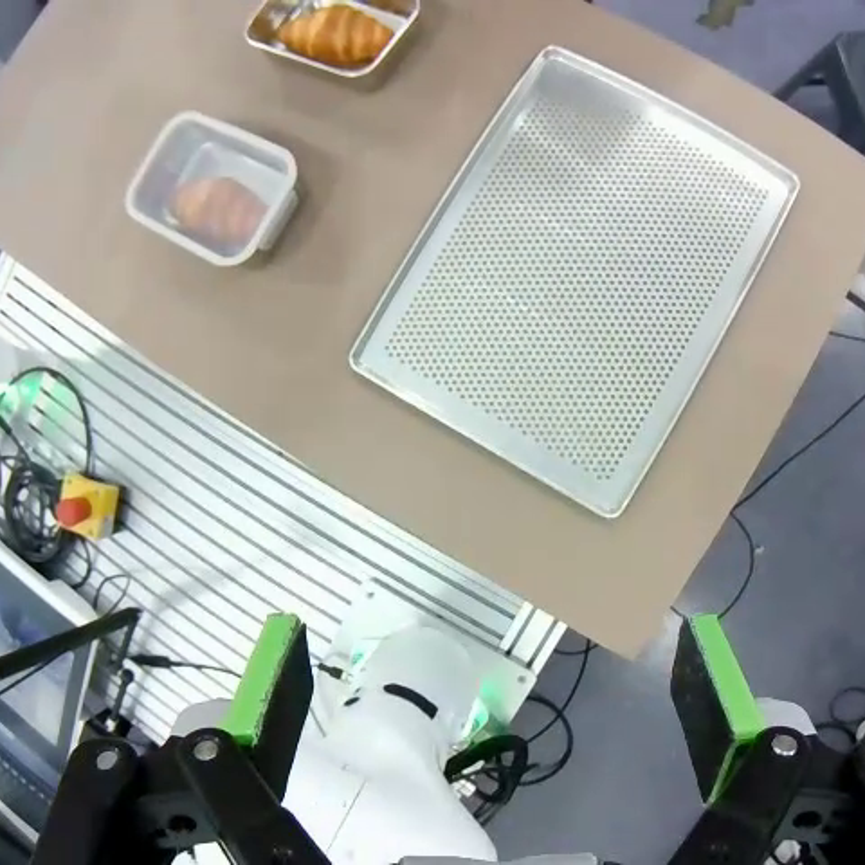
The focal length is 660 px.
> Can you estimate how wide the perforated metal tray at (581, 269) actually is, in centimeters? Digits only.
31.0
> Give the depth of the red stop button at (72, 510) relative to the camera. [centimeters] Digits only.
72.9
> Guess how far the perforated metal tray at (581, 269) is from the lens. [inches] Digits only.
24.6
